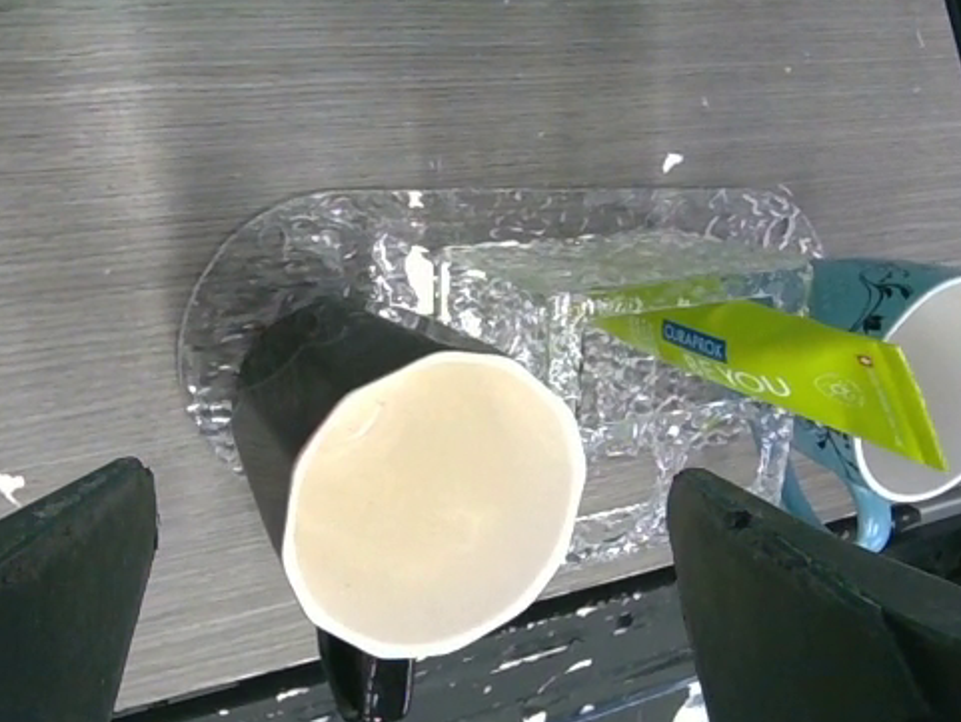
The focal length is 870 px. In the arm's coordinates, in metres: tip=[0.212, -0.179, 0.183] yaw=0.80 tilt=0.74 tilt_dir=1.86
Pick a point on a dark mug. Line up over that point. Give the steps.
Dark mug: at (346, 375)
Where the gripper would land: (303, 392)
Gap right in the picture: about 0.011 m
Gap up in the picture: about 0.003 m
Picture right, in the arm's axes = (cos(yaw), sin(yaw)) = (cos(0.80), sin(0.80)) = (0.697, 0.717)
Picture up, in the arm's axes = (-sin(yaw), cos(yaw)) = (-0.717, 0.697)
Move = gap right * picture right + gap up * picture up = 0.011 * (0.697, 0.717) + 0.003 * (-0.717, 0.697) = (0.006, 0.010) m
Target = tip + move = (0.212, -0.179) + (0.006, 0.010) = (0.218, -0.169) m
Length of the move = sqrt(0.006^2 + 0.010^2) = 0.012 m
Lined up before moving (within 0.02 m)? 0.012 < 0.02, so yes
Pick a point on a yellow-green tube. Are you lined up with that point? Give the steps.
Yellow-green tube: at (776, 367)
Where the gripper would land: (303, 392)
Gap right in the picture: about 0.136 m
Gap up in the picture: about -0.004 m
Picture right, in the arm's axes = (cos(yaw), sin(yaw)) = (cos(0.80), sin(0.80)) = (0.697, 0.717)
Picture up, in the arm's axes = (-sin(yaw), cos(yaw)) = (-0.717, 0.697)
Move = gap right * picture right + gap up * picture up = 0.136 * (0.697, 0.717) + (-0.004) * (-0.717, 0.697) = (0.098, 0.095) m
Target = tip + move = (0.212, -0.179) + (0.098, 0.095) = (0.310, -0.084) m
Length of the move = sqrt(0.098^2 + 0.095^2) = 0.136 m
Lined up (within 0.02 m)? 0.136 >= 0.02, so no
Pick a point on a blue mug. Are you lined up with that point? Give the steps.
Blue mug: at (958, 363)
Where the gripper would land: (303, 392)
Gap right in the picture: about 0.256 m
Gap up in the picture: about -0.019 m (measured parallel to the ground, though from here the point appears above the landing spot)
Picture right, in the arm's axes = (cos(yaw), sin(yaw)) = (cos(0.80), sin(0.80)) = (0.697, 0.717)
Picture up, in the arm's axes = (-sin(yaw), cos(yaw)) = (-0.717, 0.697)
Move = gap right * picture right + gap up * picture up = 0.256 * (0.697, 0.717) + (-0.019) * (-0.717, 0.697) = (0.192, 0.170) m
Target = tip + move = (0.212, -0.179) + (0.192, 0.170) = (0.404, -0.009) m
Length of the move = sqrt(0.192^2 + 0.170^2) = 0.256 m
Lined up (within 0.02 m)? 0.256 >= 0.02, so no
